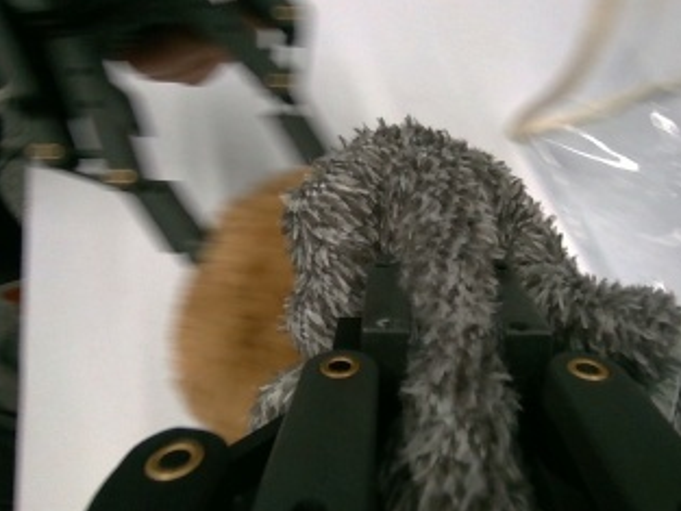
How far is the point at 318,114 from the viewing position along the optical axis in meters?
0.327

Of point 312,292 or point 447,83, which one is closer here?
point 312,292

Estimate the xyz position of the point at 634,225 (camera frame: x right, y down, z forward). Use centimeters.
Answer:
(17.3, -1.8, 26.2)

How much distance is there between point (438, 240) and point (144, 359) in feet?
0.706

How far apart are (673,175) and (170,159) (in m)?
0.320

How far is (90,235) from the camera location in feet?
0.973

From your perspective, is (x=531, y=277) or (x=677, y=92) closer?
(x=531, y=277)

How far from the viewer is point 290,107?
16.9 centimetres

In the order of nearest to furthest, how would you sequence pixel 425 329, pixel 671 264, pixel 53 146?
pixel 425 329 → pixel 53 146 → pixel 671 264

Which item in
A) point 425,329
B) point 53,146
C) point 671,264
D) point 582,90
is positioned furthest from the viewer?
point 582,90

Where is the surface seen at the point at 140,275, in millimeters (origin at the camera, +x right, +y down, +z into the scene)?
(-113, 11, 281)

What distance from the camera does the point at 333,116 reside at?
0.325m

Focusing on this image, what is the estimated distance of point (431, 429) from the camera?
62 mm

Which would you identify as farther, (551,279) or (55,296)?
(55,296)

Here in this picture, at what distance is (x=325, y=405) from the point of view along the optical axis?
6.2 cm

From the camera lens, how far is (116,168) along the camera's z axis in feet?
0.542

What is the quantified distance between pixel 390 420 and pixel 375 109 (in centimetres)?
28.4

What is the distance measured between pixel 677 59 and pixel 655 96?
0.152 feet

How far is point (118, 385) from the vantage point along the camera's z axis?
25.2 cm

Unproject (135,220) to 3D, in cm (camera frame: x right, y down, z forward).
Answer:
(-12.2, -2.1, 29.9)

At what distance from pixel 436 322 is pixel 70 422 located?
0.236 metres

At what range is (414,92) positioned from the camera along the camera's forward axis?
32.9cm

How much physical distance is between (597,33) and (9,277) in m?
0.597
